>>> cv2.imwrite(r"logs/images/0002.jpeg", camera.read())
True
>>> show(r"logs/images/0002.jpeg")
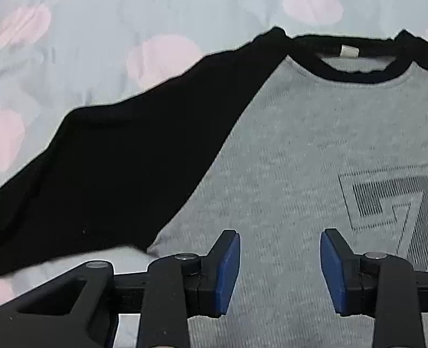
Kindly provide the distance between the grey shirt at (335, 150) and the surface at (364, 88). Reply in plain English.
distance from the grey shirt at (335, 150) to the surface at (364, 88) is roughly 3.1 in

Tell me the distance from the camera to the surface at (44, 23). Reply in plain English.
The surface at (44, 23) is at a depth of 15.4 in.

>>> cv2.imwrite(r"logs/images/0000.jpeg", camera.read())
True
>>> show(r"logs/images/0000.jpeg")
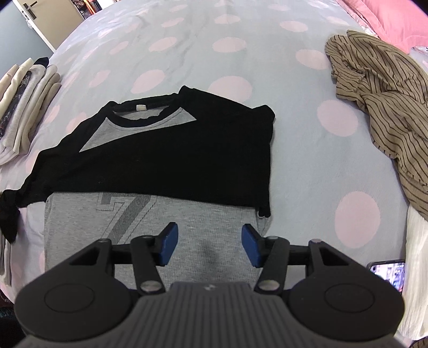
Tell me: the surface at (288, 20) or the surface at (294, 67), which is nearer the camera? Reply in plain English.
Out of the surface at (288, 20) and the surface at (294, 67), closest to the camera is the surface at (294, 67).

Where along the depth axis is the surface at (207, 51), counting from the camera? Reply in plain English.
Seen from the camera, the surface at (207, 51) lies at a depth of 13.9 in.

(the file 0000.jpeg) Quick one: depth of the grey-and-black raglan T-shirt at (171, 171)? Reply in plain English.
Relative to the camera, the grey-and-black raglan T-shirt at (171, 171) sits at a depth of 10.1 in.

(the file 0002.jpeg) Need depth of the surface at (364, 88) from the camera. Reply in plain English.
The range from the camera to the surface at (364, 88) is 14.1 in.

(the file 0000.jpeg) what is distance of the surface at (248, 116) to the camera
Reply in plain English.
The distance between the lens and the surface at (248, 116) is 10.5 in.

